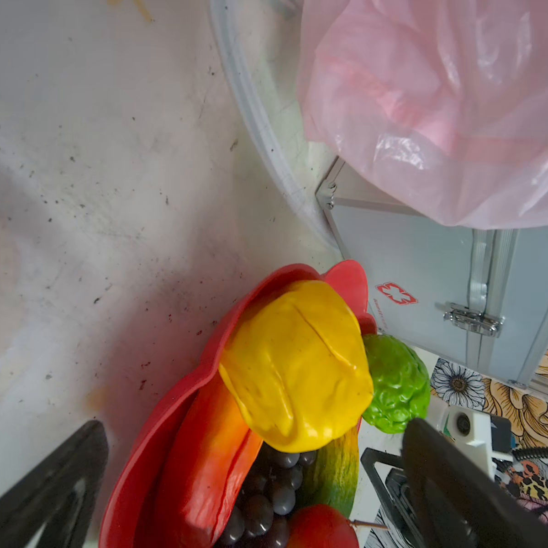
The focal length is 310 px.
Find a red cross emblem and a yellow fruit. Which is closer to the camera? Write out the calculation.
Red cross emblem: at (396, 293), depth: about 29.3 cm
Yellow fruit: at (296, 366), depth: about 12.9 cm
Comparison: 12.9 < 29.3
Answer: yellow fruit
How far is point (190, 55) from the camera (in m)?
0.144
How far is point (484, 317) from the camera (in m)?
0.243
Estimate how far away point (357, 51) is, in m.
0.138
